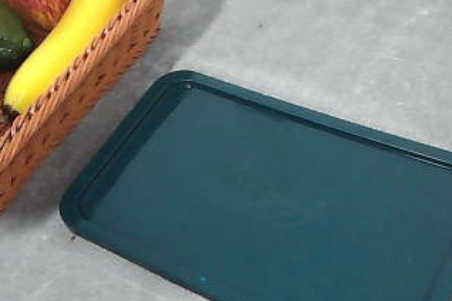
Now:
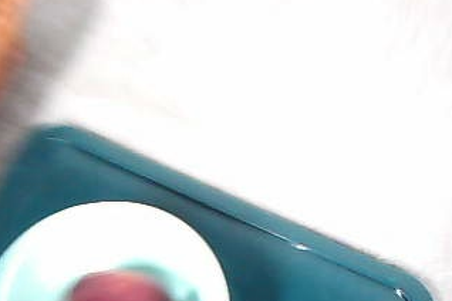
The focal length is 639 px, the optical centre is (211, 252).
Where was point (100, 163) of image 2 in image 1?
[215, 98]
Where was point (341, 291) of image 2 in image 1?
[417, 176]
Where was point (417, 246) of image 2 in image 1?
out of view
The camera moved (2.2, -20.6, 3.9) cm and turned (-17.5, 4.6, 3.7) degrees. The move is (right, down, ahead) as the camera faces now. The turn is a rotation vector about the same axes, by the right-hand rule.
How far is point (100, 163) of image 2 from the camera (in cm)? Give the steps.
Same point in image 1: (215, 98)
Lens distortion: small
Corrected for the turn = (215, 98) rotated by (17.5, -4.6, -3.7) degrees = (142, -132)
Disparity in y = -132 − 163 = -295 px
Pixels from centre = -132 − 252 = -384 px
Depth = (focal length × move down − pixels from centre × move ahead) ÷ disparity = (639 × (-20.6) − (-384) × 3.9) ÷ (-295) = (-13163.4 − (-1497.6)) ÷ (-295) = -11665.8 ÷ (-295) = 39.5 cm
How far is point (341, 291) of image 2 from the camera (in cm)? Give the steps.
Same point in image 1: (417, 176)
Lens distortion: small
Corrected for the turn = (417, 176) rotated by (17.5, -4.6, -3.7) degrees = (365, -45)
Disparity in y = -45 − 291 = -336 px
Pixels from centre = -45 − 252 = -297 px
Depth = (focal length × move down − pixels from centre × move ahead) ÷ disparity = (639 × (-20.6) − (-297) × 3.9) ÷ (-336) = (-13163.4 − (-1158.3)) ÷ (-336) = -12005.1 ÷ (-336) = 35.7 cm
